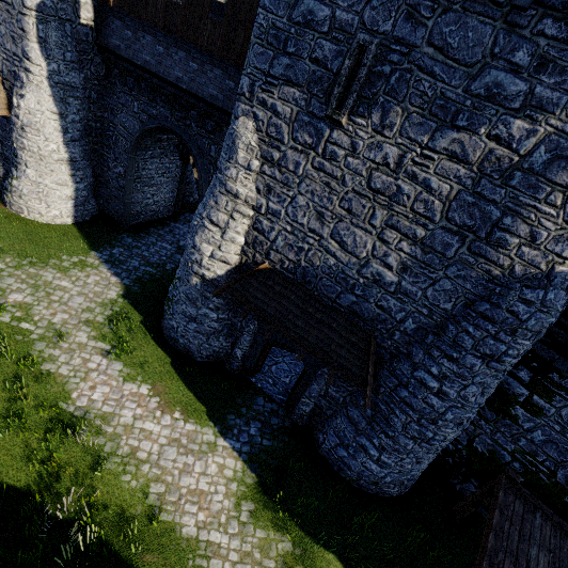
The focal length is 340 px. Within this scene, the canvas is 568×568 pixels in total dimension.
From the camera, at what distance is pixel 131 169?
1782 centimetres

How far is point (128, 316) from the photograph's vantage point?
573 inches

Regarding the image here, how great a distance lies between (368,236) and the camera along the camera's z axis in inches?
381

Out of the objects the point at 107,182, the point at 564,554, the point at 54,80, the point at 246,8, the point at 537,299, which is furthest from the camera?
the point at 107,182

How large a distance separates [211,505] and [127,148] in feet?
54.7

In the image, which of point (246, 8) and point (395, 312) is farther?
point (246, 8)

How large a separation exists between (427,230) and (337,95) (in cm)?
407

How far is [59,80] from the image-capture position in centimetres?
1492

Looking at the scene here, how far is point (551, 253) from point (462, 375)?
11.9 feet

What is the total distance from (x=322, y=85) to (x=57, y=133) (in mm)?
13575

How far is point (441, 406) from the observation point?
955 cm

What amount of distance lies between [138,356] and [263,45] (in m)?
11.2

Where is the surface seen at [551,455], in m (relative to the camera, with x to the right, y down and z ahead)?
(8.29, 5.34, 10.71)

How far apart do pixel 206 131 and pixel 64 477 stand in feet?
44.5

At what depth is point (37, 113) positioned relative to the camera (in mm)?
15012

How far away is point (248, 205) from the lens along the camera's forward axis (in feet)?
36.8

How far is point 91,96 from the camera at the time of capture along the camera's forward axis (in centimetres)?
1670

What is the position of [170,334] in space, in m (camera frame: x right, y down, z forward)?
(-4.75, 2.14, 14.07)

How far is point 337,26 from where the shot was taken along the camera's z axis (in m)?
8.32

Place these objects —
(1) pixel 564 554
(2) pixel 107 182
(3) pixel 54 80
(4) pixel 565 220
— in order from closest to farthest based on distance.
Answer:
(4) pixel 565 220 → (1) pixel 564 554 → (3) pixel 54 80 → (2) pixel 107 182

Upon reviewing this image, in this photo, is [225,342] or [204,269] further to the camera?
[225,342]

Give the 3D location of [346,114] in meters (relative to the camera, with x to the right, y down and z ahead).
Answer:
(1.57, -4.26, 8.80)
